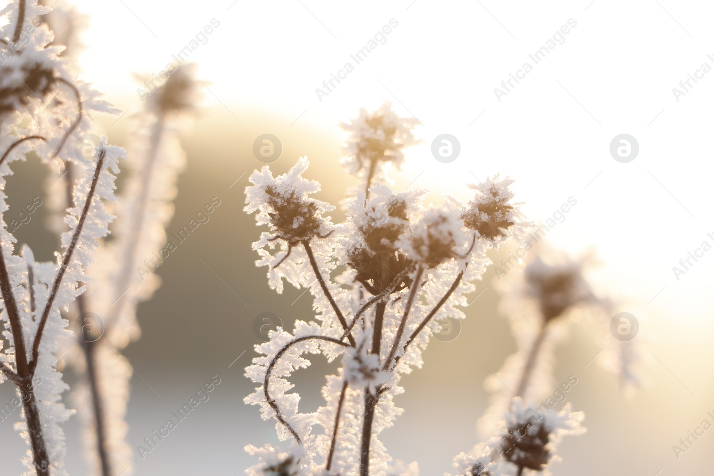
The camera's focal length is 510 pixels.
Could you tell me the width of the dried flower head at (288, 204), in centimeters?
2.0 centimeters
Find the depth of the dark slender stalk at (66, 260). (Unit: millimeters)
116 millimeters
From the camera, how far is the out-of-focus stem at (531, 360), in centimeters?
11.5 centimeters
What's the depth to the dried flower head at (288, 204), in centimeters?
11.8 centimeters
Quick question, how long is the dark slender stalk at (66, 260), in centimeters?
5.2 centimeters
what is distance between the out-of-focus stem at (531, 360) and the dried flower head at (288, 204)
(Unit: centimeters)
6.6 centimeters
